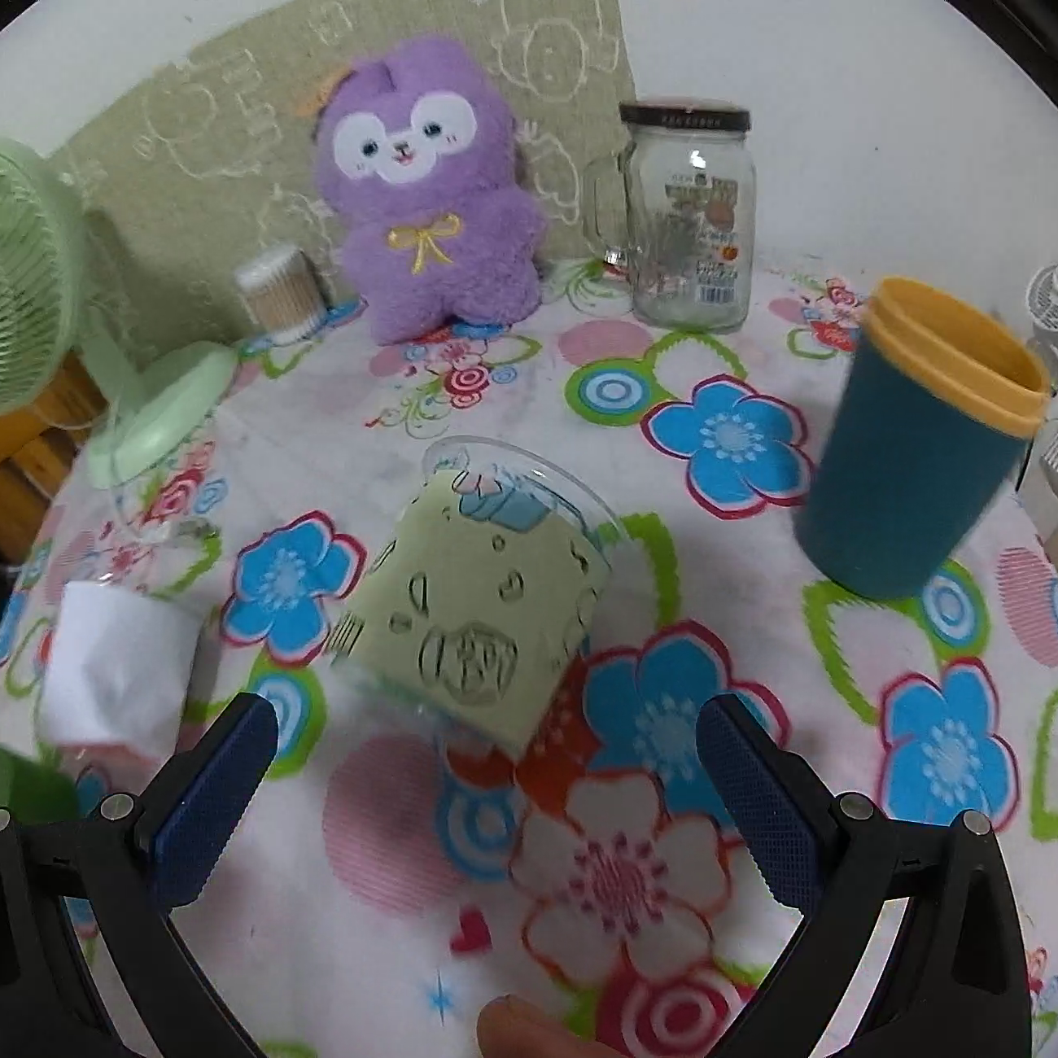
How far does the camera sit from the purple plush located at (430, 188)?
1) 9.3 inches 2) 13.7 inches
1)
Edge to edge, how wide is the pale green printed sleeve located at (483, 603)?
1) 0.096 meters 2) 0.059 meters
2)
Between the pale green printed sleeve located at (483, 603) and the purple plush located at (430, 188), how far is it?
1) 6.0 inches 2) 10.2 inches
2)
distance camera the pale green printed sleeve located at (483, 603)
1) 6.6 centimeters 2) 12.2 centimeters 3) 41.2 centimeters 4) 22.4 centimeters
2)
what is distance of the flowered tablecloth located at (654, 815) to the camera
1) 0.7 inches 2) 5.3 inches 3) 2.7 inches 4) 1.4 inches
2)
